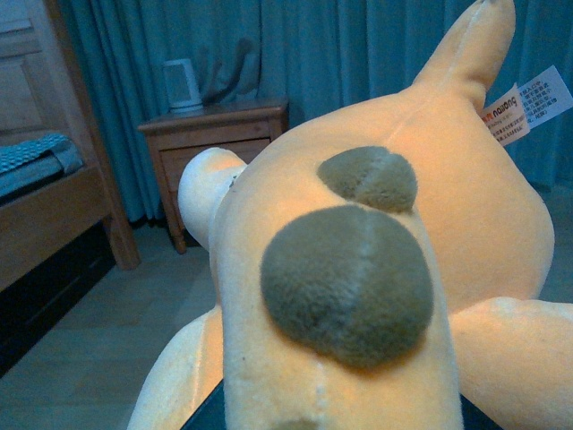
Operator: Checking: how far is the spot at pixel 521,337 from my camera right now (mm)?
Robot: 98
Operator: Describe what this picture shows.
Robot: A pale orange stuffed animal with dark patches fills the foreground of a dim room with a wooden bed frame, a small wooden cabinet and teal curtains.
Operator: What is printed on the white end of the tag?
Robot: It has rows of small dark printed text.
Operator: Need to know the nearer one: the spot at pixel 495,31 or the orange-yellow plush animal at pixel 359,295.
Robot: orange-yellow plush animal at pixel 359,295
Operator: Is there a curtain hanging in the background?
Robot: Yes, a teal curtain hangs along the back of the room.
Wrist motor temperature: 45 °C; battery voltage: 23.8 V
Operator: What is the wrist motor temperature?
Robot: 45 °C
